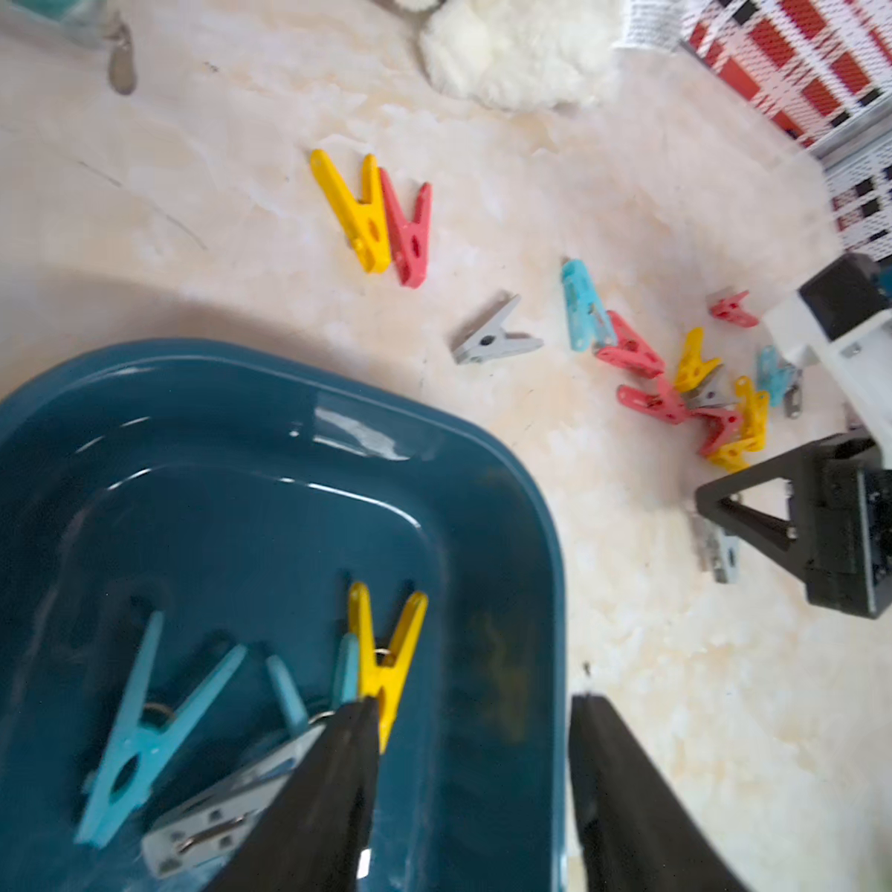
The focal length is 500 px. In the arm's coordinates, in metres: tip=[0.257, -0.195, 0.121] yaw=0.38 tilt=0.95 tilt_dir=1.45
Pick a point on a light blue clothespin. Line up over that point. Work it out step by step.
Light blue clothespin: pixel (130, 762)
Where the gripper would land: (307, 675)
Error right in the image ≈ -0.050 m
Error up in the image ≈ -0.019 m
Image right, in the arm's axes = (cos(yaw), sin(yaw)) = (cos(0.38), sin(0.38)) = (0.929, 0.371)
Image up, in the arm's axes = (-sin(yaw), cos(yaw)) = (-0.371, 0.929)
Move = error right × image right + error up × image up = -0.050 × (0.929, 0.371) + (-0.019) × (-0.371, 0.929) = (-0.039, -0.036) m
New position = tip + move = (0.257, -0.195) + (-0.039, -0.036) = (0.218, -0.231) m
Distance to move = √((-0.039)² + (-0.036)²) = 0.053 m
Lined up to begin with (within 0.02 m)? 0.053 ≥ 0.02, so no
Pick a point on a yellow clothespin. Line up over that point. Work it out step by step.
Yellow clothespin: pixel (386, 662)
Where the gripper would land: (307, 675)
Error right in the image ≈ 0.027 m
Error up in the image ≈ 0.003 m
Image right, in the arm's axes = (cos(yaw), sin(yaw)) = (cos(0.38), sin(0.38)) = (0.929, 0.371)
Image up, in the arm's axes = (-sin(yaw), cos(yaw)) = (-0.371, 0.929)
Move = error right × image right + error up × image up = 0.027 × (0.929, 0.371) + 0.003 × (-0.371, 0.929) = (0.024, 0.013) m
New position = tip + move = (0.257, -0.195) + (0.024, 0.013) = (0.281, -0.182) m
Distance to move = √(0.024² + 0.013²) = 0.027 m
Lined up to begin with (within 0.02 m)? 0.027 ≥ 0.02, so no
